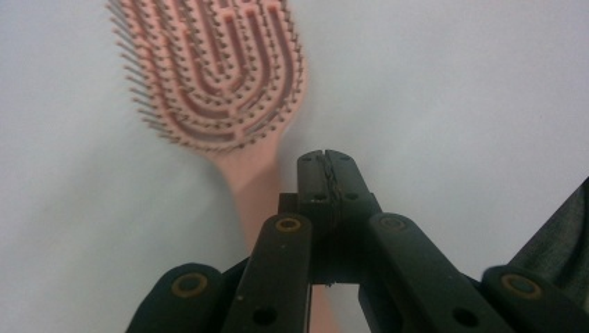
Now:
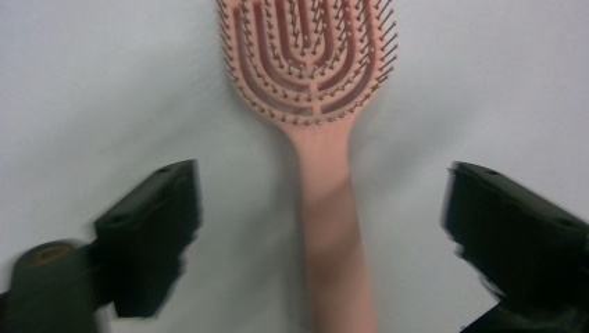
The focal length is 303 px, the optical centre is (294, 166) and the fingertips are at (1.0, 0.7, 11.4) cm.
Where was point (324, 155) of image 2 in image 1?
[251, 176]
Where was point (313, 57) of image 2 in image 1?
[228, 82]
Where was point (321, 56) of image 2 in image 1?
[236, 79]
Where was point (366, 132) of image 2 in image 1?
[306, 138]
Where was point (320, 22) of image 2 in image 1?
[229, 46]
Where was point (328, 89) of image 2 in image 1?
[247, 111]
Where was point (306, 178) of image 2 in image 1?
[237, 199]
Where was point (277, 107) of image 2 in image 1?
[200, 137]
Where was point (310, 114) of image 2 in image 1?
[232, 139]
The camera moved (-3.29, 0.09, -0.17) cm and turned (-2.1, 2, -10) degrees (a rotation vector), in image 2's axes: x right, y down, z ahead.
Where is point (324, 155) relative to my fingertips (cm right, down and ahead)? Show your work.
In image 1: (251, 176)
Lens distortion: small
With the camera's turn undone = (251, 176) rotated by (2.1, -2, 10) degrees = (240, 156)
Shift in x = 240 - 324 = -84 px
Pixels from centre = 240 - 294 = -54 px
Depth = (focal length × move right - pixels from centre × move ahead) / shift = (303 × (-3.29) - (-54) × (-0.17)) / (-84) = (-996.87 - 9.18) / (-84) = -1006.05 / (-84) = 12.0 cm
Right of the camera = (x - centre x) × depth / focal length = (324 - 294) × 12.0 / 303 = 1.2 cm
Down from the camera = (y - centre y) × depth / focal length = (155 - 166) × 12.0 / 303 = -0.4 cm
From the fingertips = (right, down, depth) - fingertips = (1.2, -0.4, 12.0) - (1.0, 0.7, 11.4) = (0.2, -1.1, 0.6) cm
Is that point where the fingertips would close? maybe
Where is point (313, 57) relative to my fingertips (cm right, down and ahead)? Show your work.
In image 1: (228, 82)
Lens distortion: small
With the camera's turn undone = (228, 82) rotated by (2.1, -2, 10) degrees = (233, 58)
Shift in x = 233 - 313 = -80 px
Pixels from centre = 233 - 294 = -61 px
Depth = (focal length × move right - pixels from centre × move ahead) / shift = (303 × (-3.29) - (-61) × (-0.17)) / (-80) = (-996.87 - 10.37) / (-80) = -1007.24 / (-80) = 12.6 cm
Right of the camera = (x - centre x) × depth / focal length = (313 - 294) × 12.6 / 303 = 0.8 cm
Down from the camera = (y - centre y) × depth / focal length = (57 - 166) × 12.6 / 303 = -4.5 cm
From the fingertips = (right, down, depth) - fingertips = (0.8, -4.5, 12.6) - (1.0, 0.7, 11.4) = (-0.2, -5.2, 1.2) cm
Is that point where the fingertips would close? no
